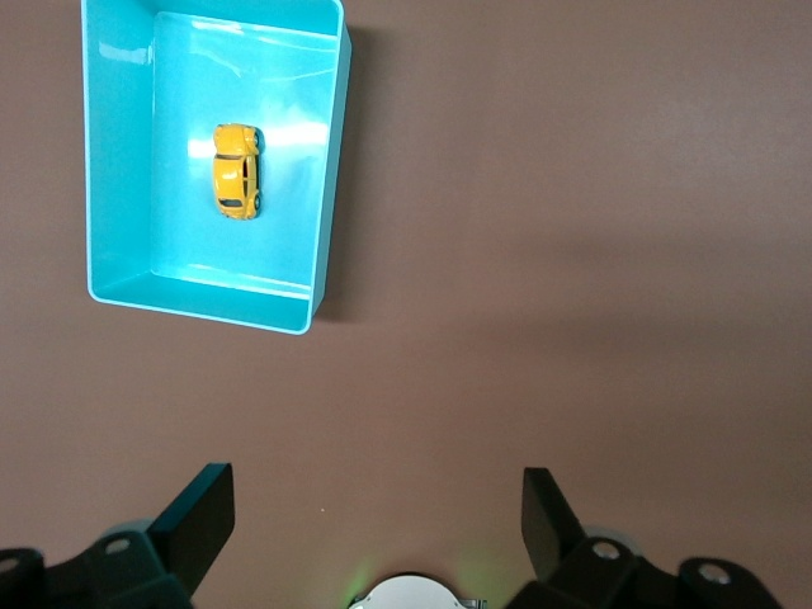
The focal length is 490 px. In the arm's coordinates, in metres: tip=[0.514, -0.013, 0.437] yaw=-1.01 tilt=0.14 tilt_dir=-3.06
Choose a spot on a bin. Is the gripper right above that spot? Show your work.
Bin: at (327, 189)
Spot straight below the gripper: (424, 283)
Offset right in the picture ≈ -0.099 m
Offset up in the picture ≈ 0.112 m
Picture right, in the arm's axes = (cos(yaw), sin(yaw)) = (cos(-1.01), sin(-1.01)) = (0.532, -0.847)
Picture up, in the arm's axes = (-sin(yaw), cos(yaw)) = (0.847, 0.532)
Move = offset right * picture right + offset up * picture up = -0.099 * (0.532, -0.847) + 0.112 * (0.847, 0.532) = (0.042, 0.143) m
New position = tip + move = (0.514, -0.013) + (0.042, 0.143) = (0.556, 0.130) m
Distance to move = sqrt(0.042^2 + 0.143^2) = 0.149 m
Lined up (within 0.02 m)? 0.149 >= 0.02, so no
